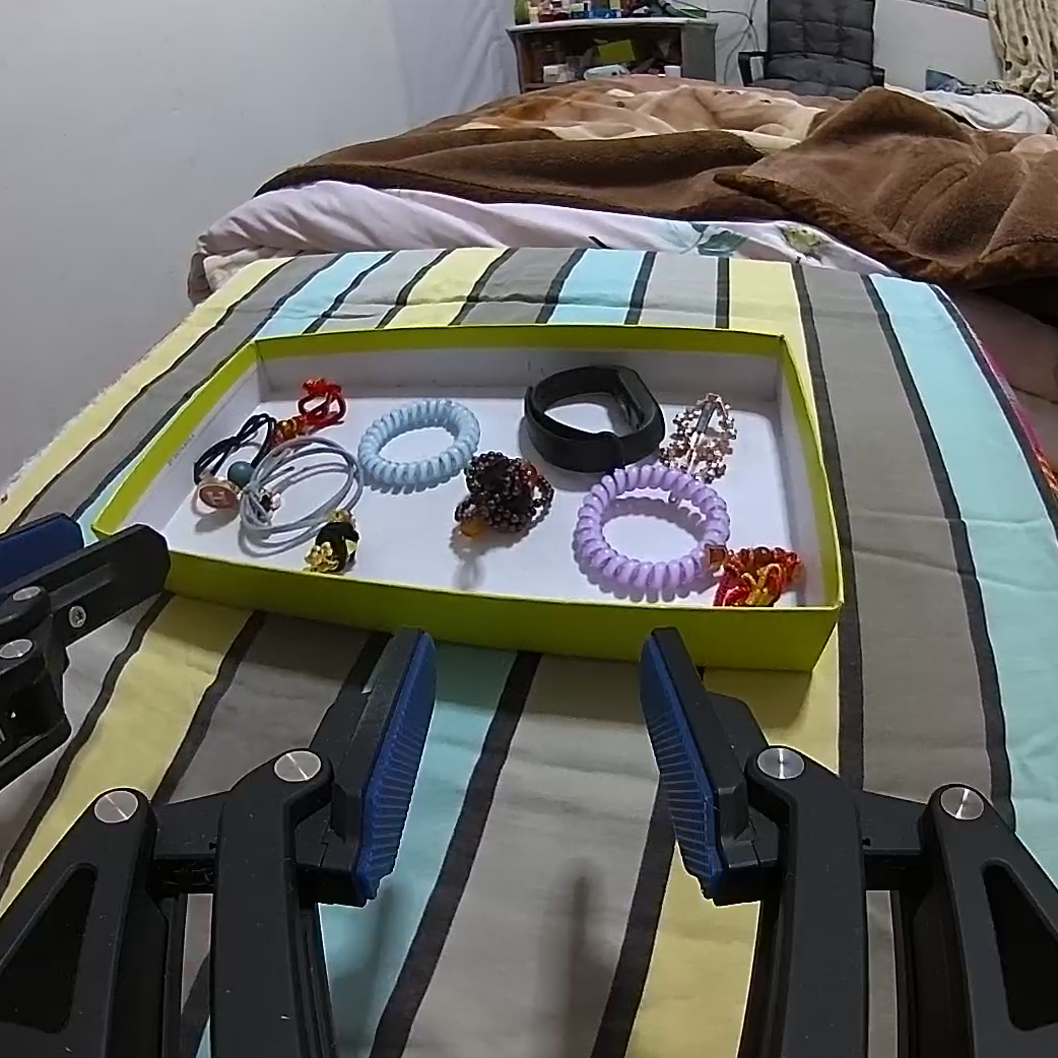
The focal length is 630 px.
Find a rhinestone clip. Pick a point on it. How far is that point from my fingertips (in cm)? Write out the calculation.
Where the fingertips would meet: at (537, 662), depth ≈ 12.9 cm
Rhinestone clip: at (705, 434), depth ≈ 25.0 cm
Ahead = object depth - fingertip depth = 25.0 - 12.9 = 12.1 cm
Right of the fingertips ≈ 7.0 cm
Down from the fingertips ≈ -6.0 cm
Straight-line distance = √(ahead² + right² + down²) = √(12.1² + 7.0² + (-6.0)²) = 15.2 cm
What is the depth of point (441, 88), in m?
1.814
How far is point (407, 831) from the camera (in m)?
0.153
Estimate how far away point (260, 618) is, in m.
0.214
